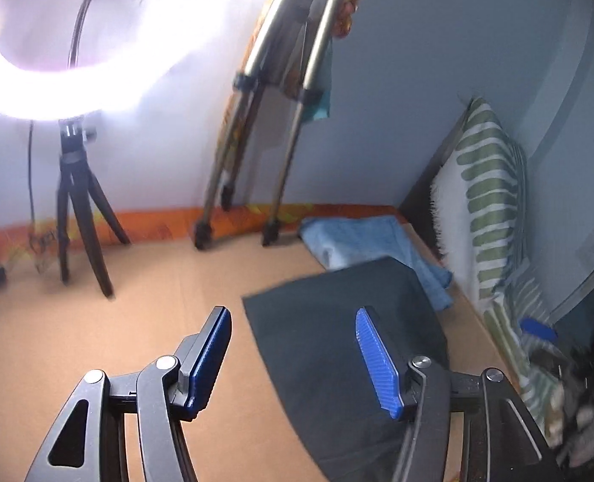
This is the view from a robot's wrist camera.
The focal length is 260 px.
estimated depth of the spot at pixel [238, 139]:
32.6 cm.
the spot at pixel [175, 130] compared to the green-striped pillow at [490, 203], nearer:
The spot at pixel [175, 130].
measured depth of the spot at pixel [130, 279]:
28.5 cm.
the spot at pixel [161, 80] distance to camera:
23.2 cm.
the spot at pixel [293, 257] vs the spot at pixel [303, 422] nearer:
The spot at pixel [303, 422].
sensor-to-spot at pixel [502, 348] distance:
43.3 cm.
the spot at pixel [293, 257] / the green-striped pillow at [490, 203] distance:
47.3 cm.
